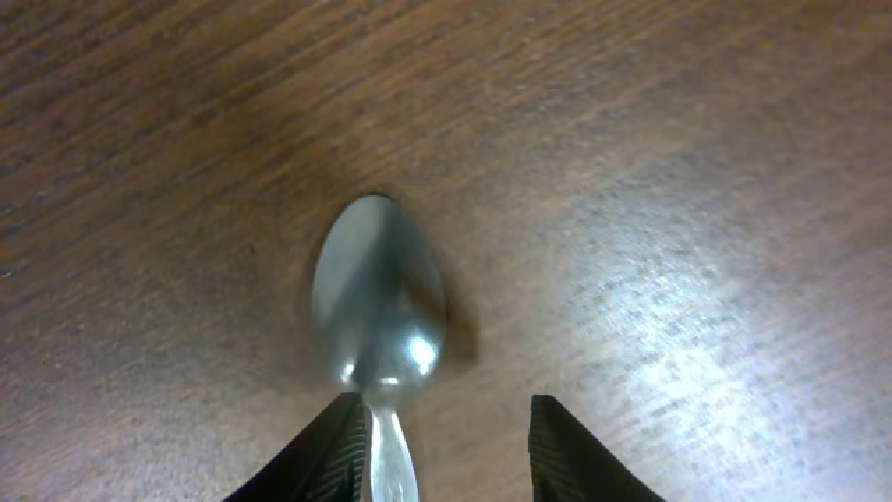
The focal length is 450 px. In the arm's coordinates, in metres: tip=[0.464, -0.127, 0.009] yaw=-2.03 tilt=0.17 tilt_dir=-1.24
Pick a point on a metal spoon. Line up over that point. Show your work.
Metal spoon: at (377, 280)
Where the gripper would land: (434, 377)
Gap right in the picture ≈ -0.012 m
Gap up in the picture ≈ 0.026 m
Picture right, in the arm's axes = (cos(yaw), sin(yaw)) = (cos(-2.03), sin(-2.03)) = (-0.443, -0.896)
Picture up, in the arm's axes = (-sin(yaw), cos(yaw)) = (0.896, -0.443)
Move = gap right × picture right + gap up × picture up = -0.012 × (-0.443, -0.896) + 0.026 × (0.896, -0.443) = (0.029, -0.001) m
New position = tip + move = (0.464, -0.127) + (0.029, -0.001) = (0.493, -0.128) m
Distance to move = √(0.029² + (-0.001)²) = 0.029 m
Lined up already (within 0.02 m)? 0.029 ≥ 0.02, so no
